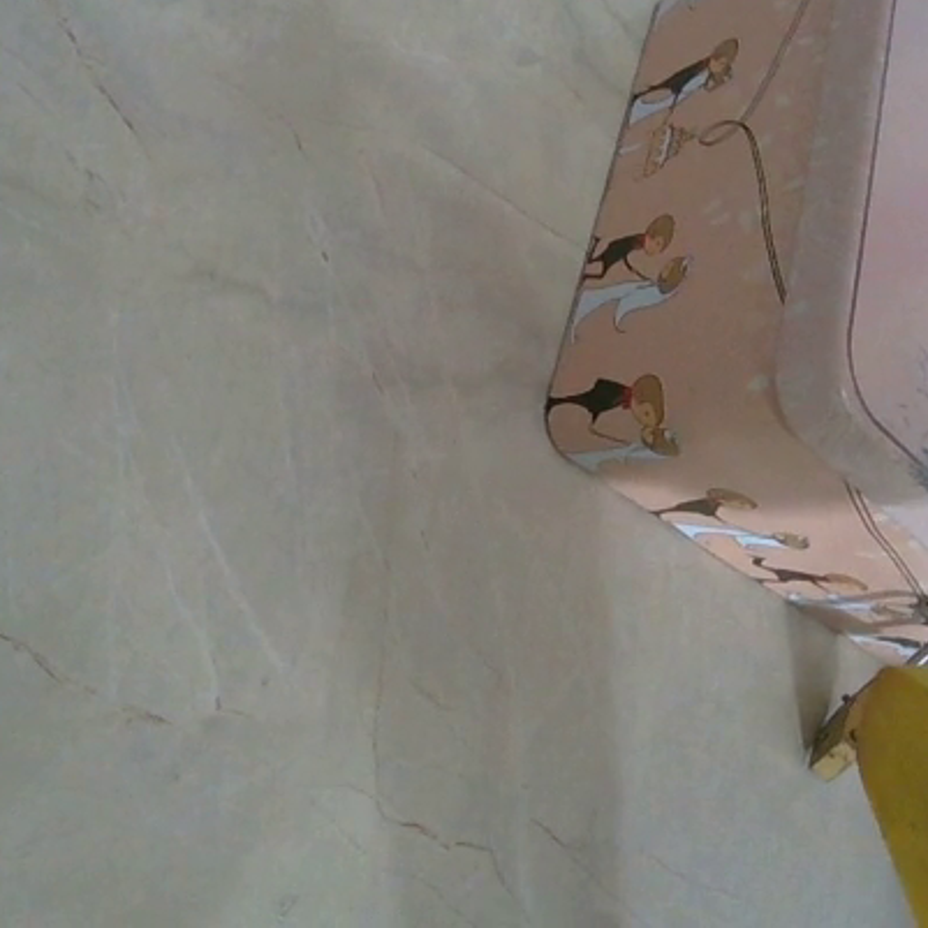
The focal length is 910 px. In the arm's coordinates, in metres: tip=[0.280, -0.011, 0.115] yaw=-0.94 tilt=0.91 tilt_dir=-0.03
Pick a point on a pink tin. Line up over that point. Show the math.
Pink tin: at (855, 355)
Spot straight below the gripper: (75, 659)
Gap right in the image ≈ 0.121 m
Gap up in the image ≈ 0.056 m
Image right, in the arm's axes = (cos(yaw), sin(yaw)) = (cos(-0.94), sin(-0.94)) = (0.590, -0.808)
Image up, in the arm's axes = (-sin(yaw), cos(yaw)) = (0.808, 0.590)
Move = gap right × image right + gap up × image up = 0.121 × (0.590, -0.808) + 0.056 × (0.808, 0.590) = (0.117, -0.065) m
Goal = tip + move = (0.280, -0.011) + (0.117, -0.065) = (0.397, -0.076) m
Distance to move = √(0.117² + (-0.065)²) = 0.134 m
Lined up before moving (within 0.02 m)? 0.134 ≥ 0.02, so no
